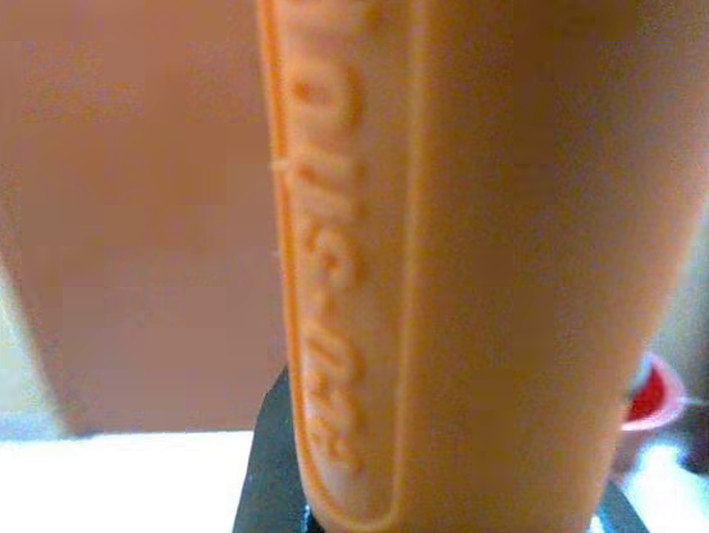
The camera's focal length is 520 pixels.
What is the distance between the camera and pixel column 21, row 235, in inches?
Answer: 34.9 inches
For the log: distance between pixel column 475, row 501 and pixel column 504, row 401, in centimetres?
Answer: 1.5 centimetres
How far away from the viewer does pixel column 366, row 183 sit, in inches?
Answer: 2.1 inches
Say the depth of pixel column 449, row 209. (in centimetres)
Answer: 4.9 centimetres
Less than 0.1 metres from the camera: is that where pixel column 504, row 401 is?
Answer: yes
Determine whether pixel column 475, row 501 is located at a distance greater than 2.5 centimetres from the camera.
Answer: yes
